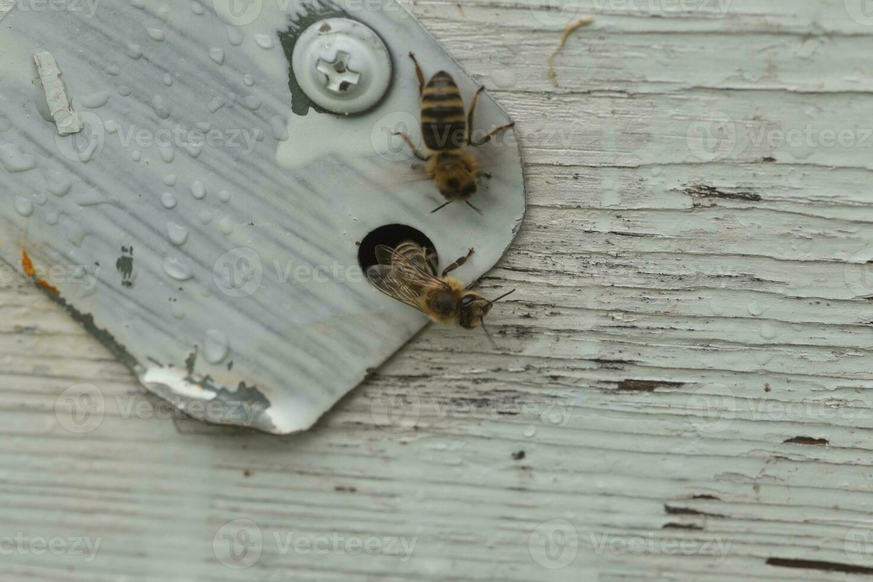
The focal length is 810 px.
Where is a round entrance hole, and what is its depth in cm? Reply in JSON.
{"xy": [389, 241], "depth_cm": 9.2}
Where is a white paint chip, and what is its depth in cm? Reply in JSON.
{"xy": [57, 95], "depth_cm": 7.9}
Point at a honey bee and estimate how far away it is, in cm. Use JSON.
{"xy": [448, 138], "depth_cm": 7.4}
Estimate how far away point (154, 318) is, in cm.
8.6
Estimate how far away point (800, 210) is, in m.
0.079
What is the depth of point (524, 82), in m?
0.076
